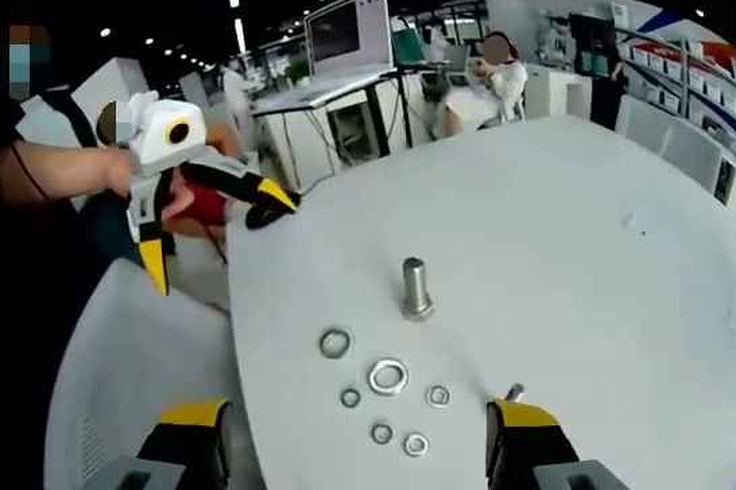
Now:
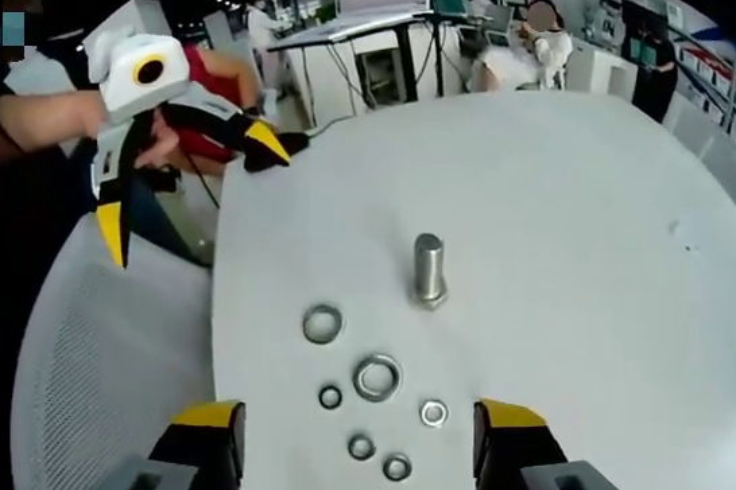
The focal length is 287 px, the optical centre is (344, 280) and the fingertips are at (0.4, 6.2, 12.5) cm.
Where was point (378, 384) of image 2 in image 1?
[388, 381]
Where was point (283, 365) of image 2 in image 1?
[306, 378]
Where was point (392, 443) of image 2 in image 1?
[408, 425]
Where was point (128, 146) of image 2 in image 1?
[158, 196]
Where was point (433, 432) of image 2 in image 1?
[441, 412]
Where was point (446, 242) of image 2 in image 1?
[428, 267]
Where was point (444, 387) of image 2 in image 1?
[444, 376]
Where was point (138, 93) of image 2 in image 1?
[168, 151]
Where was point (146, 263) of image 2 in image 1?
[175, 304]
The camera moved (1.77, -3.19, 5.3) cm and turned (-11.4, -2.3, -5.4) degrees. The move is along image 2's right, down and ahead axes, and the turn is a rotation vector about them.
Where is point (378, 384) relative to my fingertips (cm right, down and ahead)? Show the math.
In image 1: (388, 381)
Lens distortion: small
With the camera's turn undone = (388, 381) rotated by (11.4, 2.3, 5.4) degrees = (391, 325)
Parallax in y = 325 - 384 = -59 px
Pixels from centre = 325 - 280 = 45 px
Depth = (focal length · move down - pixels from centre · move ahead) / parallax = (287 · (-3.19) - 45 · 5.3) / (-59) = (-915.53 - 238.5) / (-59) = -1154.03 / (-59) = 19.6 cm
Right of the camera ≈ 2.4 cm
Down from the camera ≈ 7.4 cm
From the fingertips = (right, down, depth) - fingertips = (2.4, 7.4, 19.6) - (0.4, 6.2, 12.5) = (2.0, 1.2, 7.1) cm
Between the fingers? no
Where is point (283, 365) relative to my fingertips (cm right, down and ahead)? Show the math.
In image 1: (306, 378)
Lens distortion: small
With the camera's turn undone = (306, 378) rotated by (11.4, 2.3, 5.4) degrees = (313, 314)
Parallax in y = 314 - 365 = -51 px
Pixels from centre = 314 - 280 = 34 px
Depth = (focal length · move down - pixels from centre · move ahead) / parallax = (287 · (-3.19) - 34 · 5.3) / (-51) = (-915.53 - 180.2) / (-51) = -1095.73 / (-51) = 21.5 cm
Right of the camera ≈ -4.8 cm
Down from the camera ≈ 6.7 cm
From the fingertips = (right, down, depth) - fingertips = (-4.8, 6.7, 21.5) - (0.4, 6.2, 12.5) = (-5.2, 0.5, 9.0) cm
Between the fingers? no
